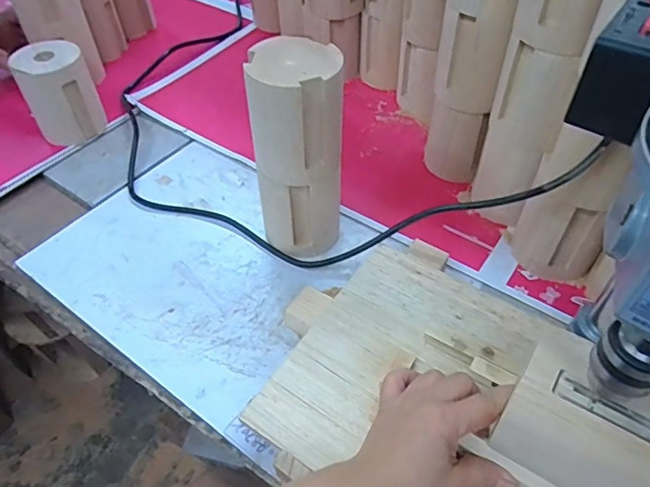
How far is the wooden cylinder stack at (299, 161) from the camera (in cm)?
47.3
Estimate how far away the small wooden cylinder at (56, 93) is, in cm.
63.4
